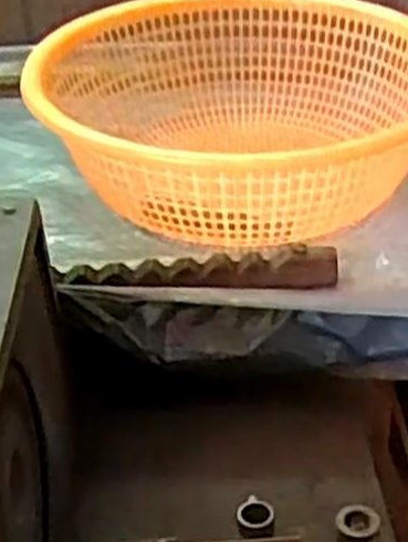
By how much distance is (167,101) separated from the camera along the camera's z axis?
1023 mm

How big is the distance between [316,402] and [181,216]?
0.205 metres

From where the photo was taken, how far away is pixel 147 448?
0.744 meters

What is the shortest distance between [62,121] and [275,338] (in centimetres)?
25.3

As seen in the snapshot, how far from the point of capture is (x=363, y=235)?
2.707ft

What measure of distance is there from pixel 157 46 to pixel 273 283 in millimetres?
375

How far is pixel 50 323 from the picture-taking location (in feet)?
2.334

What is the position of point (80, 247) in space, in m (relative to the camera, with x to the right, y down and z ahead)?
(-0.113, -0.019, 0.826)

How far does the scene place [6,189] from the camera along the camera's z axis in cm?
94.4

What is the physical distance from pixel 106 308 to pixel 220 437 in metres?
0.151

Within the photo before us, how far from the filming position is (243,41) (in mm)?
1035

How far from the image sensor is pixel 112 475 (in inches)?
28.60

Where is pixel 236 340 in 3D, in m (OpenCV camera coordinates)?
(0.027, 0.060, 0.745)

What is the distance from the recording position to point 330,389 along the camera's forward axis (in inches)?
30.83

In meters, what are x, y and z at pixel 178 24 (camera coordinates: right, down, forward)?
(-0.026, -0.267, 1.014)

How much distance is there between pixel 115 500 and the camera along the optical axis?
2.372ft

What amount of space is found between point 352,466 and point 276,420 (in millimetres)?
81

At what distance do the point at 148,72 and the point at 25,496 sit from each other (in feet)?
1.851
